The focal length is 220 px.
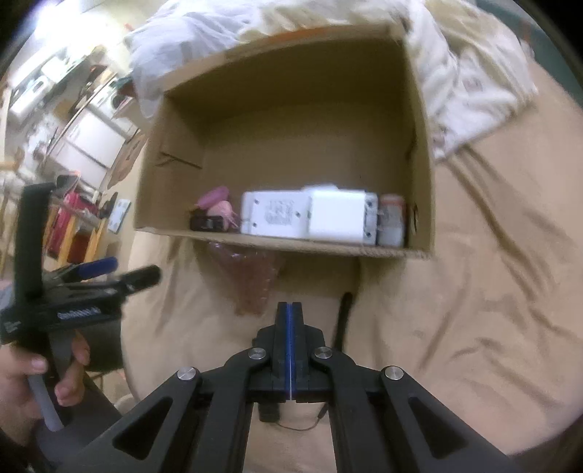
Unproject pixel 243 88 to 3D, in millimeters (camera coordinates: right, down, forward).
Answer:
(-55, -194, 209)

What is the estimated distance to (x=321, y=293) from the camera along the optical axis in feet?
0.687

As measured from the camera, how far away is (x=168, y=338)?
0.249 m

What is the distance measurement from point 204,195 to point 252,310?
178 millimetres

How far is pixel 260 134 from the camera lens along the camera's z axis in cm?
26.2

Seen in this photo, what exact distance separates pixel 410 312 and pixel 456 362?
2.76 inches

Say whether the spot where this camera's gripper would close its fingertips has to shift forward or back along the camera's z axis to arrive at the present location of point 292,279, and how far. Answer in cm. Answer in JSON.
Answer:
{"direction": "forward", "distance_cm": 9.4}

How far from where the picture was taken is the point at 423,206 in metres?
0.130

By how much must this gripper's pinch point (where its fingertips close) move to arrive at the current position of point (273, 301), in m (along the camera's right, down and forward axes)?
(-0.019, 0.013, 0.093)

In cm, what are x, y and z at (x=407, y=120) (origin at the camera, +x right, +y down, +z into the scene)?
(11.0, -12.4, 16.2)

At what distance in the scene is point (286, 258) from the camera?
23.3 centimetres

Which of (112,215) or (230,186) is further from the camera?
(112,215)

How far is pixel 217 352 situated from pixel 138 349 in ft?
0.531

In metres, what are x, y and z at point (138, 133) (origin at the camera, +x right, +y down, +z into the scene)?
(-1.758, -1.386, 1.882)

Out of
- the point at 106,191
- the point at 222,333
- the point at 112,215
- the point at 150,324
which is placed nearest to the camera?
the point at 222,333

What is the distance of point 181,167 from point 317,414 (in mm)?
331

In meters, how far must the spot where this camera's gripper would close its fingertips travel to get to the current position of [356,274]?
0.098

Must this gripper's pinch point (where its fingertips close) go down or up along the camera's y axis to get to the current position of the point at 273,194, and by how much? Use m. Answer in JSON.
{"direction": "up", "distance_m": 0.092}

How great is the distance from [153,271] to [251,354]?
0.138 metres

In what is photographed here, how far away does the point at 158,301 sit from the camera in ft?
0.900

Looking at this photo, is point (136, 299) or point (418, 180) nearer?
point (418, 180)

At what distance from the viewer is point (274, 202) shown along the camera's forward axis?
0.210 metres

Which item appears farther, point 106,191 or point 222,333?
point 106,191

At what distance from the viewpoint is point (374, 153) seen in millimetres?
212

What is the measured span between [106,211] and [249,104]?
6.411 feet

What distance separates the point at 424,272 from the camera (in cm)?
18.4

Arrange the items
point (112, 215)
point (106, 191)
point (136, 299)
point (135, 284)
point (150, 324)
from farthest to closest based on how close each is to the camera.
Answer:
point (106, 191), point (112, 215), point (136, 299), point (150, 324), point (135, 284)
